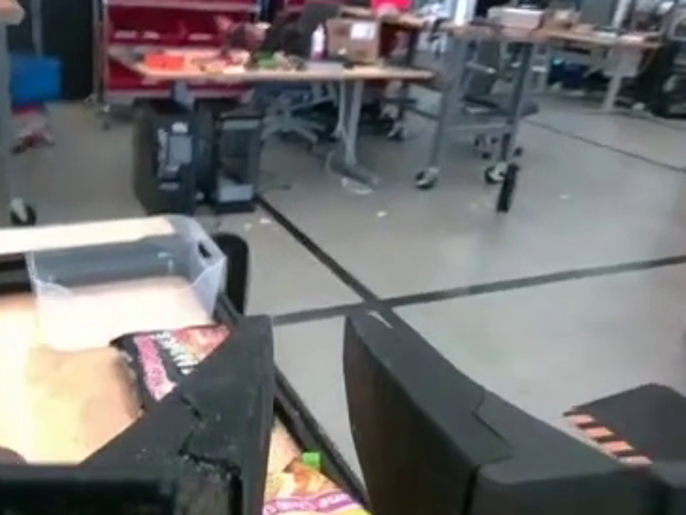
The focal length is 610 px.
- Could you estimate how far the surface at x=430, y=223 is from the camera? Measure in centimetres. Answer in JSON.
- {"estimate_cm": 340.7}
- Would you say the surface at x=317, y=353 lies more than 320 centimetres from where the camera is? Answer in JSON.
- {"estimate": false}
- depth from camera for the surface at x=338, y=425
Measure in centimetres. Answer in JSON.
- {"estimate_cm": 182.5}
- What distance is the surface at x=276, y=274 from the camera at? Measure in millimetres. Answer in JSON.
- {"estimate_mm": 2631}
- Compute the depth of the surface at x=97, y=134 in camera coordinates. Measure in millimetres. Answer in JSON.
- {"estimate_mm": 4060}
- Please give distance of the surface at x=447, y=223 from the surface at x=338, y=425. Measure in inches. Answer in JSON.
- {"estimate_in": 72.4}
